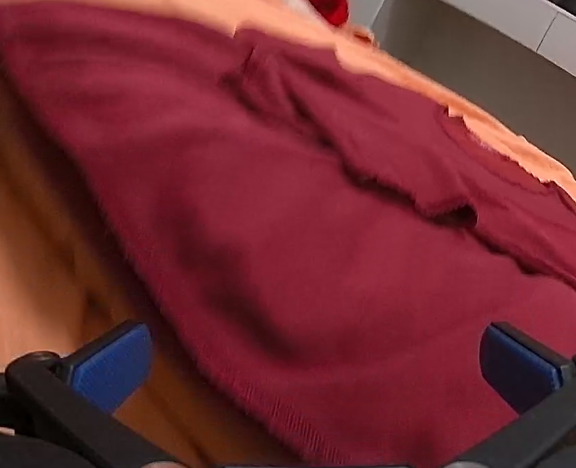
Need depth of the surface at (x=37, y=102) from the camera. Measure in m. 0.224 metres
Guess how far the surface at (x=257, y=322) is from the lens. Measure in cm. 17.5 centimetres
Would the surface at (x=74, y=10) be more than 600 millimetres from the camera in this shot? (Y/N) N
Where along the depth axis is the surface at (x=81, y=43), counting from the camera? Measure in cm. 26.6 centimetres
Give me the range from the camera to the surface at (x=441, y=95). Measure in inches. 28.7 inches
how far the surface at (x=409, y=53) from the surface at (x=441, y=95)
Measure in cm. 187.1 centimetres
